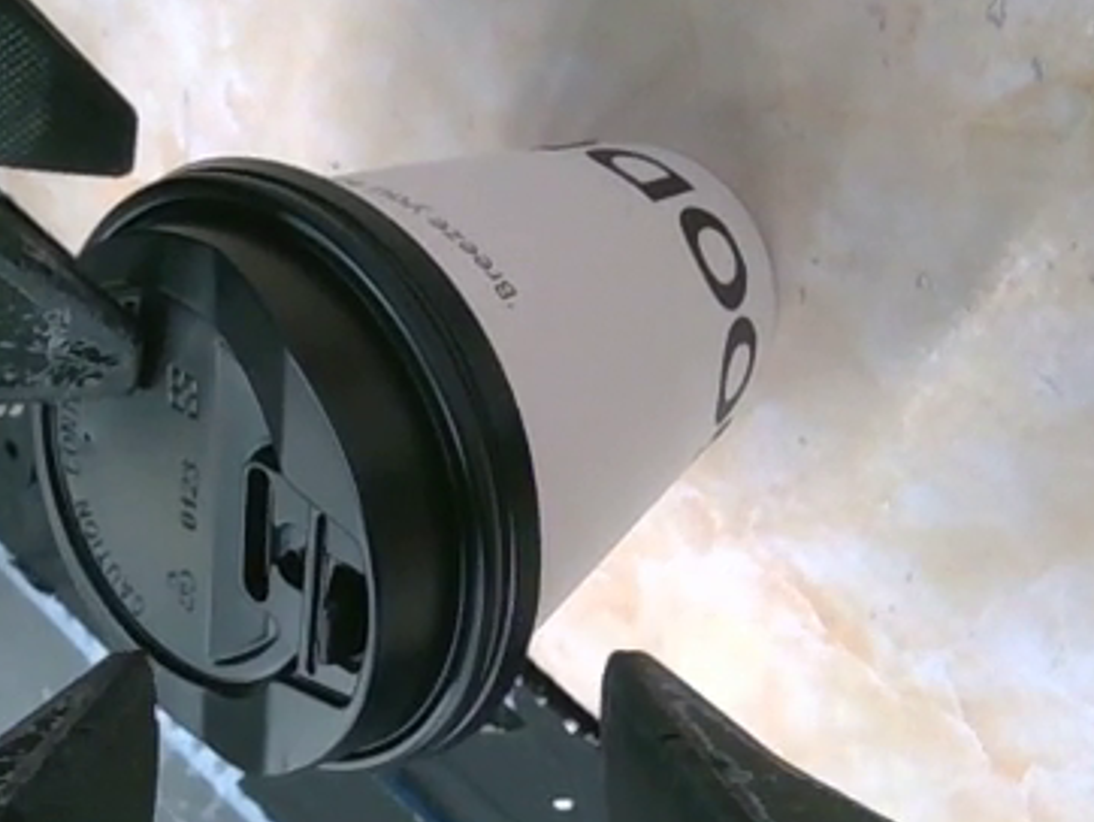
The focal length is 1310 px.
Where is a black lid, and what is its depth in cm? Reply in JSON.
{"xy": [303, 554], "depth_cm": 16.7}
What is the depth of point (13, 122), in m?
0.206
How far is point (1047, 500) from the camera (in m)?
0.230
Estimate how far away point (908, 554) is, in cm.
25.1
